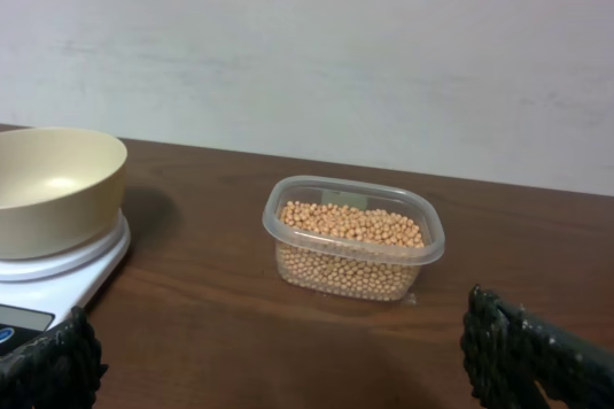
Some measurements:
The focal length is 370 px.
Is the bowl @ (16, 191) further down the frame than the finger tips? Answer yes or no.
no

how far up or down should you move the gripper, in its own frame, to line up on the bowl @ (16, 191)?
0.073 metres down

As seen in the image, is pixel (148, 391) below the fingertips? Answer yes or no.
yes

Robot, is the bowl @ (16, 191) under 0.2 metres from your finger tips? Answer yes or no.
no

